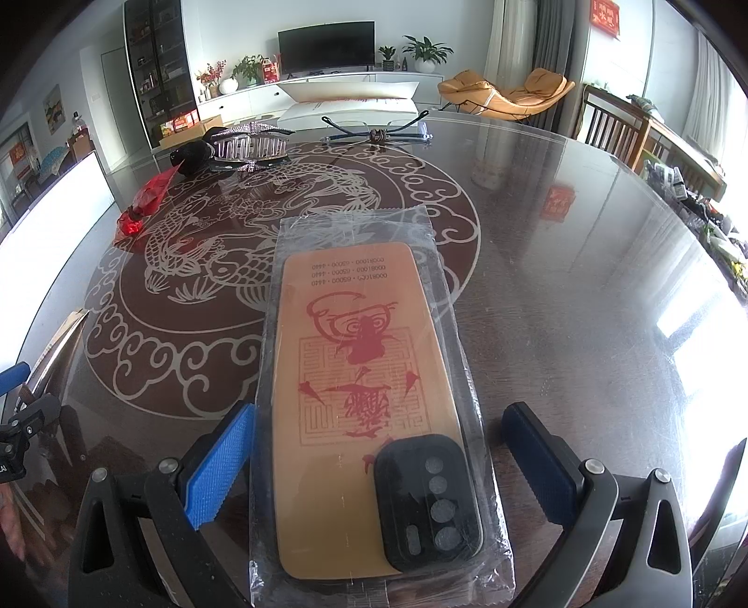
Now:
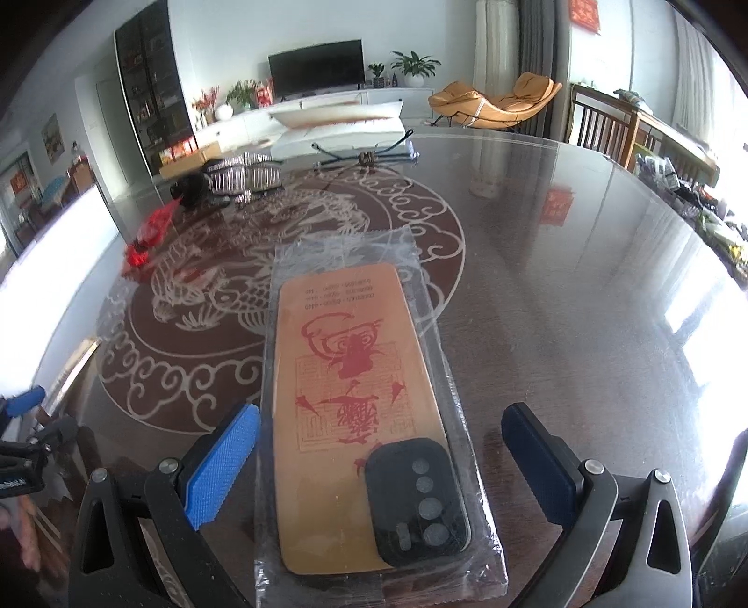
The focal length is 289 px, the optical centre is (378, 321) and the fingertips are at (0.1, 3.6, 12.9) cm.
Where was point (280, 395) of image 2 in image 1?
[281, 380]
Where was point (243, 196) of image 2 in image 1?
[246, 166]
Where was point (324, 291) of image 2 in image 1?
[332, 267]
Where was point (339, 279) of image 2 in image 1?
[349, 256]
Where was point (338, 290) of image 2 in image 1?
[348, 267]
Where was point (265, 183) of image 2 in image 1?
[270, 153]
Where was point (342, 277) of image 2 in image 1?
[353, 254]
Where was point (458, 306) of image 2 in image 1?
[473, 294]
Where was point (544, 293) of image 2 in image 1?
[542, 292]
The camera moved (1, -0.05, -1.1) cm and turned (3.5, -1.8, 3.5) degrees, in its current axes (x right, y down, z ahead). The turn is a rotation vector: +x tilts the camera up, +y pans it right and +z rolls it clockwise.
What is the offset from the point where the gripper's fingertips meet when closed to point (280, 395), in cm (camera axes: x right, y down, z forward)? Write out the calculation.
Match in image 1: (281, 380)
Lens distortion: too large to triangulate
Depth by eye ≈ 10.4 cm
Right of the camera ≈ -3.8 cm
Down from the camera ≈ 2.9 cm
From the fingertips = (right, down, depth) - fingertips = (-3.8, 2.9, 10.4) - (0.1, 3.6, 12.9) = (-3.9, -0.7, -2.5) cm
Between the fingers? maybe
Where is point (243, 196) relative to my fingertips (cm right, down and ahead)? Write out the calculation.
Match in image 1: (246, 166)
Lens distortion: too large to triangulate
Depth by eye ≈ 26.3 cm
Right of the camera ≈ -14.4 cm
Down from the camera ≈ -13.3 cm
From the fingertips = (right, down, depth) - fingertips = (-14.4, -13.3, 26.3) - (0.1, 3.6, 12.9) = (-14.5, -16.9, 13.4) cm
Between the fingers? no
